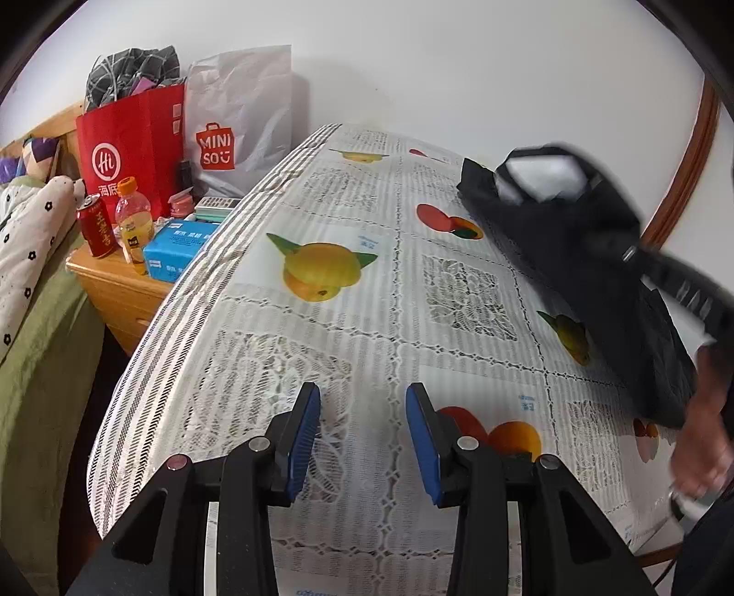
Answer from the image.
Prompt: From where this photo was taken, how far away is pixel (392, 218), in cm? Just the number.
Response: 24.5

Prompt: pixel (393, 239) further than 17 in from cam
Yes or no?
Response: No

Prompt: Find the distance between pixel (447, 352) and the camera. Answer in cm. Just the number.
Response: 16.1

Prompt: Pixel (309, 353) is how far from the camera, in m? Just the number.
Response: 0.138

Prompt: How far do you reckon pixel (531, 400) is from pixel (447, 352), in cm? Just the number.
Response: 6.8

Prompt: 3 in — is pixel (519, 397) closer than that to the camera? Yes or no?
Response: No

